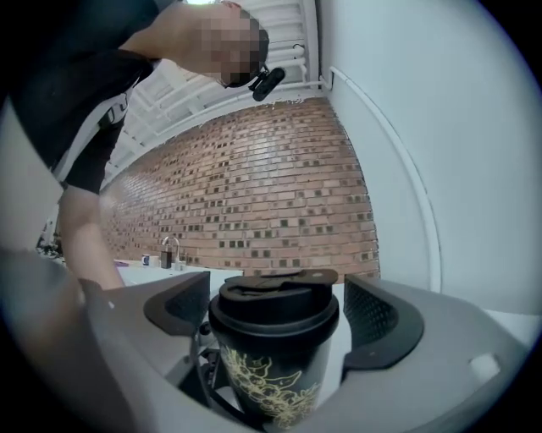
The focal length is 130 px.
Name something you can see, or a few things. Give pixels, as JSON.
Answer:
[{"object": "lid", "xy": [276, 298]}]

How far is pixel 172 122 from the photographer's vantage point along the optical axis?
1.494 metres

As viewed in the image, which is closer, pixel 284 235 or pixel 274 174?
pixel 284 235

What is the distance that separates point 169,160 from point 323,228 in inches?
69.82

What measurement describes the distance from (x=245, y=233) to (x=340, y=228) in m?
0.582

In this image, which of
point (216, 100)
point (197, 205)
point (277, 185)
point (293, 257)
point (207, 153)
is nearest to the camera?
point (293, 257)

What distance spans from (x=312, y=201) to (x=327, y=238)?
0.242 metres

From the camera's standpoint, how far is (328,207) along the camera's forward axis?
752 millimetres

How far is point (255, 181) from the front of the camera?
89.1cm

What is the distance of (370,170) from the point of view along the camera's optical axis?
0.661m

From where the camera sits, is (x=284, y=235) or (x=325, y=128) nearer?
(x=284, y=235)

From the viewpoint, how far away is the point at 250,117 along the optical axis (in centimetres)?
112.1

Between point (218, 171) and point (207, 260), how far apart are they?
704 mm

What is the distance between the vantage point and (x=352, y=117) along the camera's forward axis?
0.710m

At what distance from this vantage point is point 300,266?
0.692m

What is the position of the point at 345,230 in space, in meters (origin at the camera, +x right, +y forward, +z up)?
(0.412, 0.700, -0.100)

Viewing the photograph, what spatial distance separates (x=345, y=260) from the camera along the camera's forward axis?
65.6cm

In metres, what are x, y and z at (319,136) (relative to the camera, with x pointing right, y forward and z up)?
(0.354, 0.904, 0.613)
